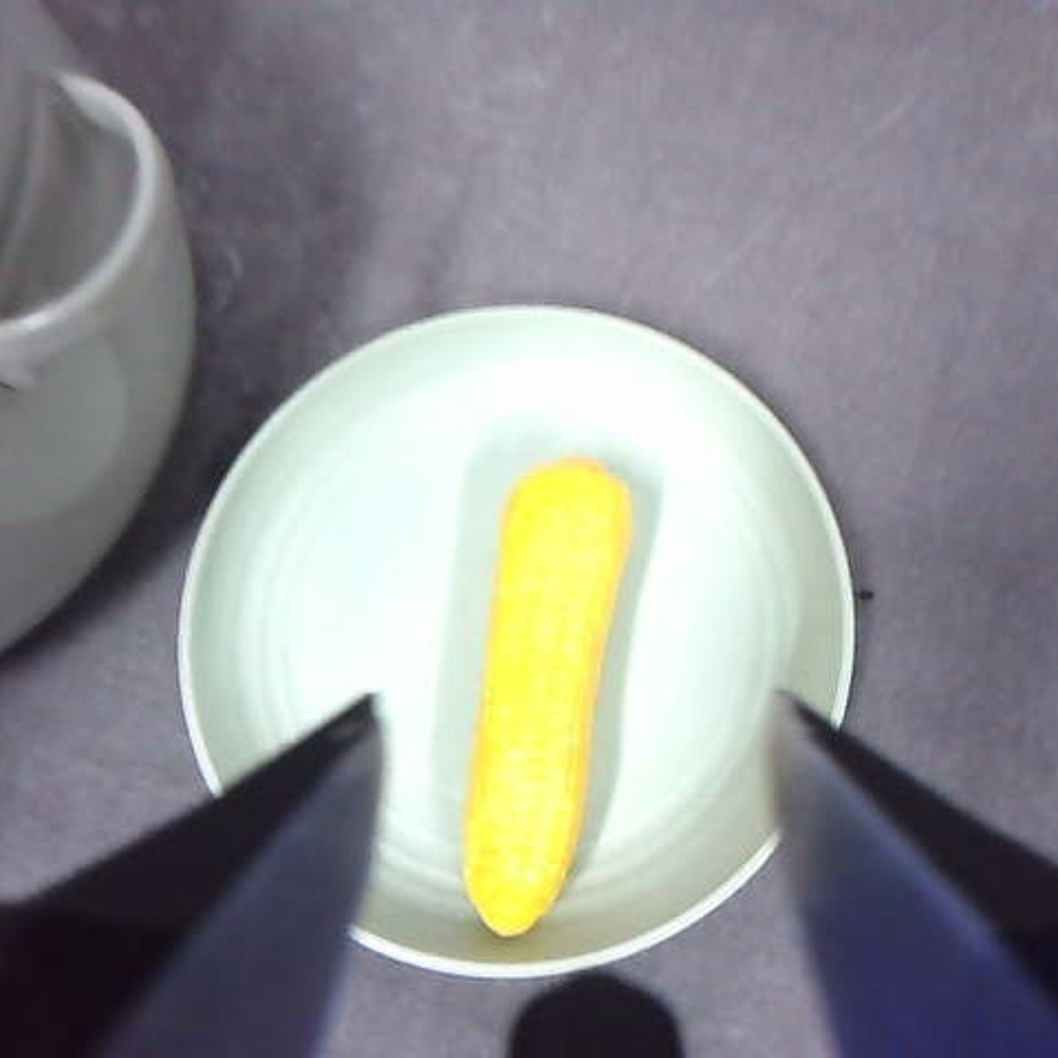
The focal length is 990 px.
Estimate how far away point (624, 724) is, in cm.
30.8
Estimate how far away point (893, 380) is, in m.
0.342
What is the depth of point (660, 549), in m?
0.323
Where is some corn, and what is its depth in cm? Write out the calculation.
Pixel: (565, 541)
Edge pixels: (515, 932), (574, 460)
Span in pixels = √((574 − 515)² + (932 − 460)²) = 476 px
Actual span ≈ 13.4 cm
Depth = focal length × actual span / span in pixels = 990 × 13.4 / 476 = 27.9 cm
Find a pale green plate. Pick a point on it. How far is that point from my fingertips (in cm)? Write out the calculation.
Where the fingertips would meet: pixel (579, 717), depth ≈ 13.4 cm
Pale green plate: pixel (338, 583), depth ≈ 32.3 cm
Forward = object depth − fingertip depth = 32.3 − 13.4 = 18.9 cm
Right of the fingertips ≈ -7.9 cm
Down from the fingertips ≈ -0.7 cm
Distance = √(forward² + right² + down²) = √(18.9² + (-7.9)² + (-0.7)²) = 20.5 cm
